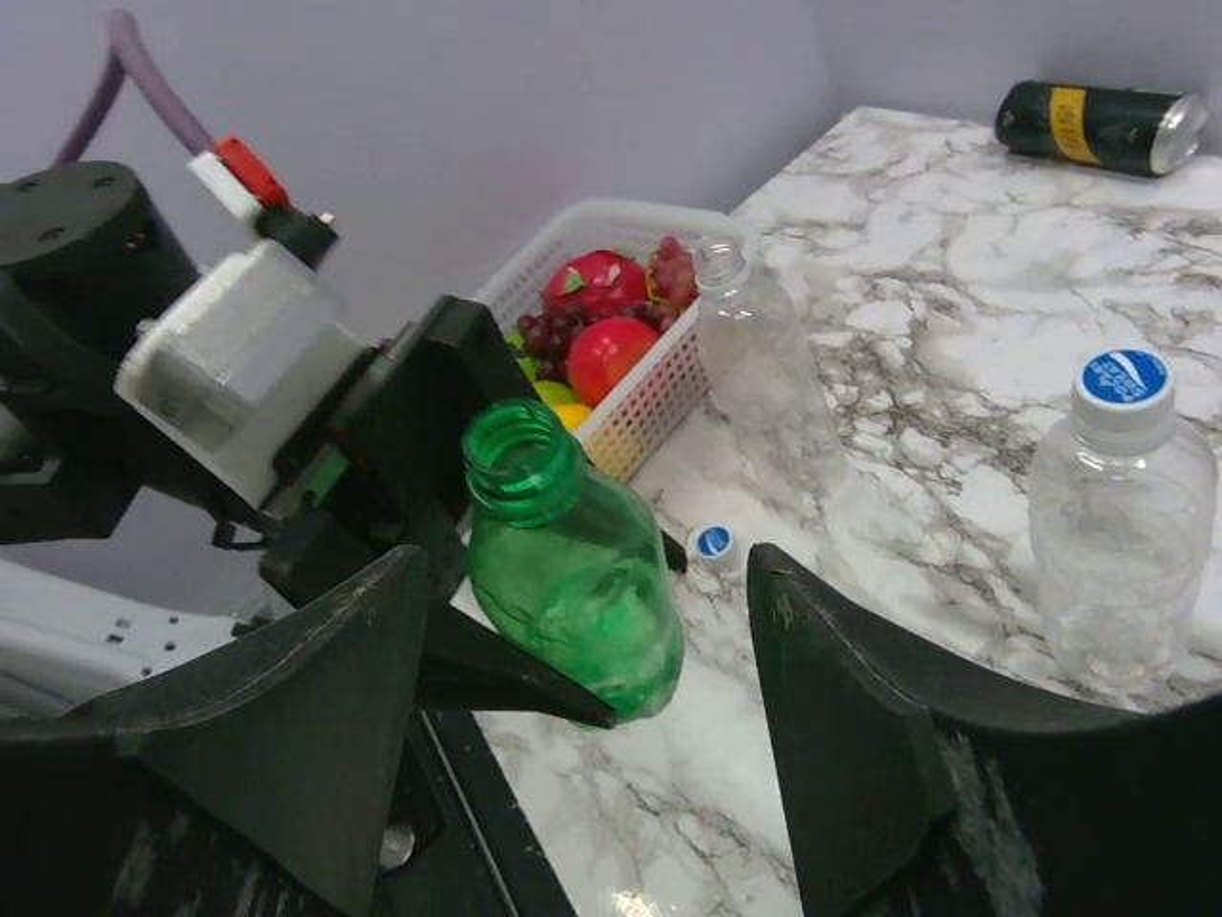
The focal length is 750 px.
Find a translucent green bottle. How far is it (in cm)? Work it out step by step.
Pixel: (569, 577)
Edge pixels: (501, 632), (635, 495)
Size in the image = √((635 - 501)² + (632 - 495)²) = 192 px
Actual size ≈ 5.8 cm
Depth = focal length · actual size / size in the image = 750 · 5.8 / 192 = 22.7 cm
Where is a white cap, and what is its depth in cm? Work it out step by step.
Pixel: (1127, 386)
Edge pixels: (1123, 350), (1123, 453)
Size in the image = 453 - 350 = 103 px
Actual size ≈ 3.6 cm
Depth = focal length · actual size / size in the image = 750 · 3.6 / 103 = 26.2 cm
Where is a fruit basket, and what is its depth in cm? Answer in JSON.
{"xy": [663, 386], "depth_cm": 59.4}
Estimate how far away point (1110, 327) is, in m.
0.517
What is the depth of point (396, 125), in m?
0.649
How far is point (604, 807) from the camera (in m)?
0.465
